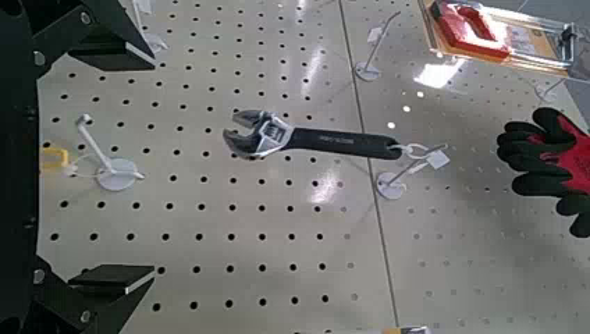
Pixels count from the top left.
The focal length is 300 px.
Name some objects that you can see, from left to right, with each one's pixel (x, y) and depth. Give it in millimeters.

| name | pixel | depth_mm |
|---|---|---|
| metal pegboard hook | [114, 174] | 278 |
| black adjustable wrench | [270, 134] | 228 |
| metal pegboard hook | [365, 70] | 418 |
| metal pegboard hook | [388, 185] | 342 |
| red and black glove | [554, 156] | 316 |

